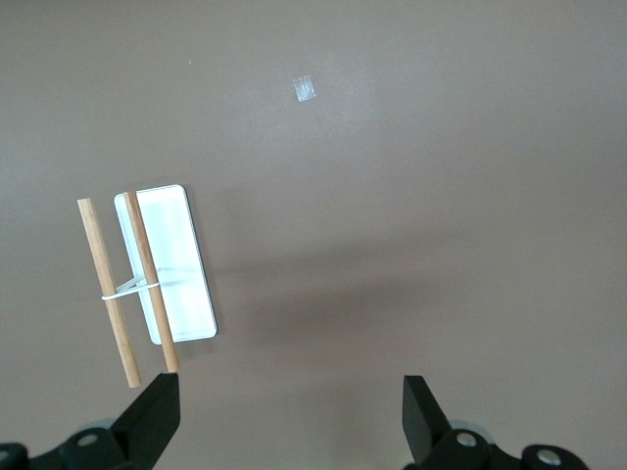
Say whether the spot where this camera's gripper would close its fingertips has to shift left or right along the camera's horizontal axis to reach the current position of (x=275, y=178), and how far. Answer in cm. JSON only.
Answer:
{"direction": "left", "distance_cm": 4.8}

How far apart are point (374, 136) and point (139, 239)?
1.108 ft

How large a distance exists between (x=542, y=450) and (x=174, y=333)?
57.8 centimetres

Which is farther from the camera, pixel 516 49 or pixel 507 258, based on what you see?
pixel 507 258

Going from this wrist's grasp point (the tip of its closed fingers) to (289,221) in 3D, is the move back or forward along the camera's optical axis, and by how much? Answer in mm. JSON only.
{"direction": "forward", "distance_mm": 394}

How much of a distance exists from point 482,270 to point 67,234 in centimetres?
63.0

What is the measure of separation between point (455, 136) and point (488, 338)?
1.010 ft

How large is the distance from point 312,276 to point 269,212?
0.114 m

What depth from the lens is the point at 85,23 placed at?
518mm

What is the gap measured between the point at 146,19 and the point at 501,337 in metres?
0.688

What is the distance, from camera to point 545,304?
56.5cm

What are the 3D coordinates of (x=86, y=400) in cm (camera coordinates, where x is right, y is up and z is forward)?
(-38.6, -27.2, 63.1)

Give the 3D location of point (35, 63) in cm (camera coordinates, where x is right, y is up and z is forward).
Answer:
(-39.6, 24.8, 53.1)

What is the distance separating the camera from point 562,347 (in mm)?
576

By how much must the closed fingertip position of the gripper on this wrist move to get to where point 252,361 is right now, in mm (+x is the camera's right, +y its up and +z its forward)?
(-92, -133, 439)

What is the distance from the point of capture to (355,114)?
52.6 cm

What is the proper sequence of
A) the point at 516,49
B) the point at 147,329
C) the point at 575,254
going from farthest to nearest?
the point at 147,329
the point at 575,254
the point at 516,49

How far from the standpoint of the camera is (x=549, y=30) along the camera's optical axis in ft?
1.624

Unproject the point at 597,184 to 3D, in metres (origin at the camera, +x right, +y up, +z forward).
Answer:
(0.394, 0.077, 0.529)

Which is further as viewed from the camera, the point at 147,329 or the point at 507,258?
the point at 147,329

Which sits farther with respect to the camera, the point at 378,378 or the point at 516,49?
the point at 378,378

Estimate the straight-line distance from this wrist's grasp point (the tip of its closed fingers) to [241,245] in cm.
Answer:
42.0

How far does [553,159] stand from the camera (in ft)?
1.723

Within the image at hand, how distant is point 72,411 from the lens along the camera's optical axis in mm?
636

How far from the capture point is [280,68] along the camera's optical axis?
1.701 ft

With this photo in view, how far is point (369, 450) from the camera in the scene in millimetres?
626

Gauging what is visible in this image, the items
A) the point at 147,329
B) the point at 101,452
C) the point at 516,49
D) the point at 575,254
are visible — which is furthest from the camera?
the point at 147,329
